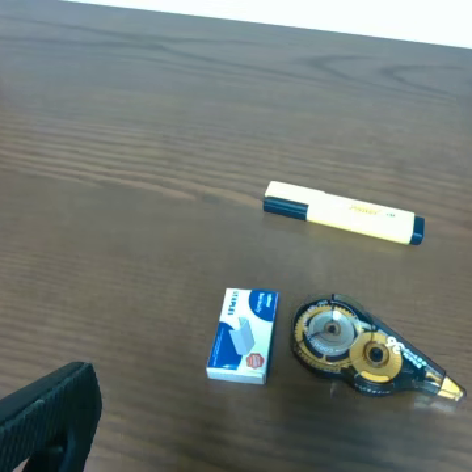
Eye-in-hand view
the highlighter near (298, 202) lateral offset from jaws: Right 0.5 cm.
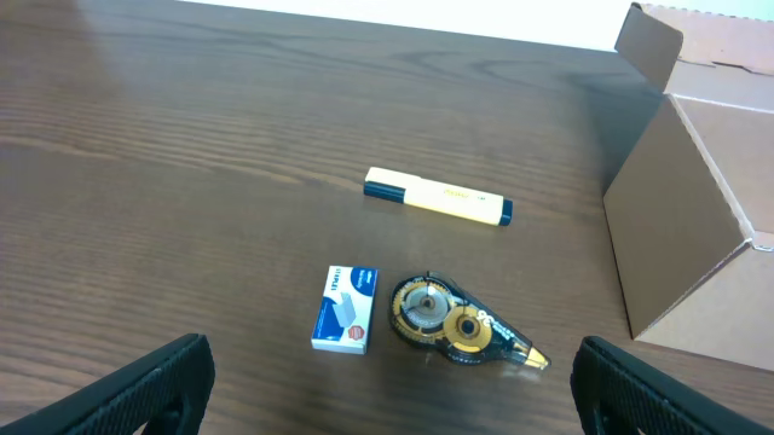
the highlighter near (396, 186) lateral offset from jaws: Right 0.5 cm.
